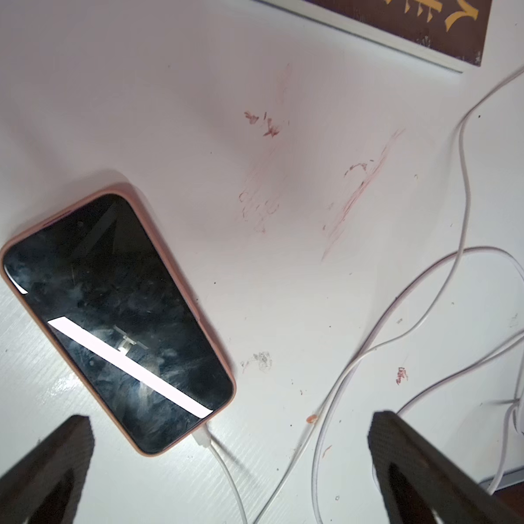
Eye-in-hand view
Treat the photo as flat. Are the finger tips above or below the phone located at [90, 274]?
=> below
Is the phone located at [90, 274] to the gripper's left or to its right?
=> left
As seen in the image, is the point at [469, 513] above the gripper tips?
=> no
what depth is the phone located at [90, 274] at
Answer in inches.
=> 6.4
